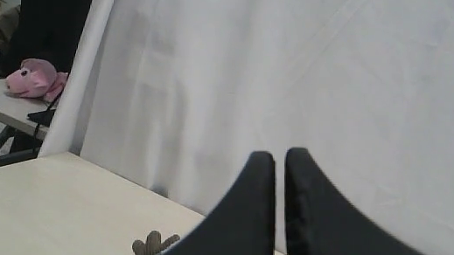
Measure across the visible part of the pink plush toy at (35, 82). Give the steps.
Real size: about 11.6 cm
Endpoints: (33, 97), (39, 59)
Size in pixels = sqrt((39 - 33)^2 + (97 - 59)^2) = 38 px
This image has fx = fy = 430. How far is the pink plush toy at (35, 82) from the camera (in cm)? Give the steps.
Depth = focal length * real size / size in pixels = 430 * 11.6 / 38 = 131.3 cm
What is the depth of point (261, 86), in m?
0.816
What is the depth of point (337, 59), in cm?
76.1
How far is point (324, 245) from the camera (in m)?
0.068
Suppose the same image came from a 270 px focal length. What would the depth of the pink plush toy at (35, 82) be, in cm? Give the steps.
Depth = focal length * real size / size in pixels = 270 * 11.6 / 38 = 82.4 cm
